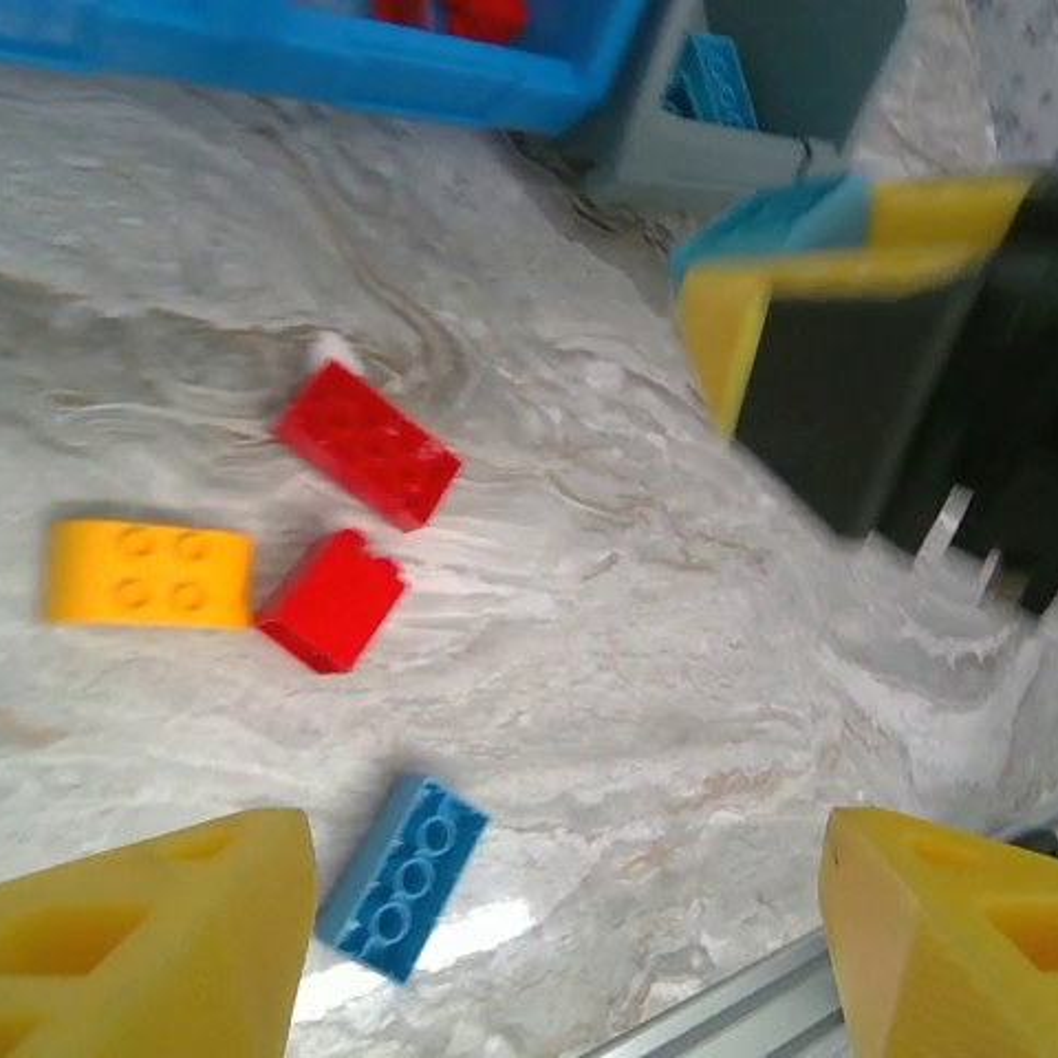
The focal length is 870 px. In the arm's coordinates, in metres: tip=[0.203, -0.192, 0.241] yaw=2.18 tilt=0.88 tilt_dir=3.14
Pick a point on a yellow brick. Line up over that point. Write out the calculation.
Yellow brick: at (111, 571)
Going straight down, the gripper lands at: (162, 775)
Error right in the image ≈ -0.025 m
Error up in the image ≈ 0.061 m
Image right, in the arm's axes = (cos(yaw), sin(yaw)) = (cos(2.18), sin(2.18)) = (-0.572, 0.820)
Image up, in the arm's axes = (-sin(yaw), cos(yaw)) = (-0.820, -0.572)
Move = error right * image right + error up * image up = -0.025 * (-0.572, 0.820) + 0.061 * (-0.820, -0.572) = (-0.036, -0.055) m
Goal = tip + move = (0.203, -0.192) + (-0.036, -0.055) = (0.167, -0.247) m
Distance to move = sqrt((-0.036)^2 + (-0.055)^2) = 0.066 m
Already lined up (within 0.02 m)? 0.066 >= 0.02, so no
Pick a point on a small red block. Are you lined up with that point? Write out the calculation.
Small red block: at (340, 424)
Going straight down, the gripper lands at: (162, 775)
Error right in the image ≈ 0.044 m
Error up in the image ≈ 0.122 m
Image right, in the arm's axes = (cos(yaw), sin(yaw)) = (cos(2.18), sin(2.18)) = (-0.572, 0.820)
Image up, in the arm's axes = (-sin(yaw), cos(yaw)) = (-0.820, -0.572)
Move = error right * image right + error up * image up = 0.044 * (-0.572, 0.820) + 0.122 * (-0.820, -0.572) = (-0.125, -0.034) m
Goal = tip + move = (0.203, -0.192) + (-0.125, -0.034) = (0.078, -0.226) m
Distance to move = sqrt((-0.125)^2 + (-0.034)^2) = 0.130 m
Lined up (within 0.02 m)? 0.130 >= 0.02, so no
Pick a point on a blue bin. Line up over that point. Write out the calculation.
Blue bin: at (327, 54)
Going straight down, the gripper lands at: (162, 775)
Error right in the image ≈ 0.017 m
Error up in the image ≈ 0.241 m
Image right, in the arm's axes = (cos(yaw), sin(yaw)) = (cos(2.18), sin(2.18)) = (-0.572, 0.820)
Image up, in the arm's axes = (-sin(yaw), cos(yaw)) = (-0.820, -0.572)
Move = error right * image right + error up * image up = 0.017 * (-0.572, 0.820) + 0.241 * (-0.820, -0.572) = (-0.207, -0.124) m
Goal = tip + move = (0.203, -0.192) + (-0.207, -0.124) = (-0.004, -0.316) m
Distance to move = sqrt((-0.207)^2 + (-0.124)^2) = 0.241 m
Already lined up (within 0.02 m)? 0.241 >= 0.02, so no
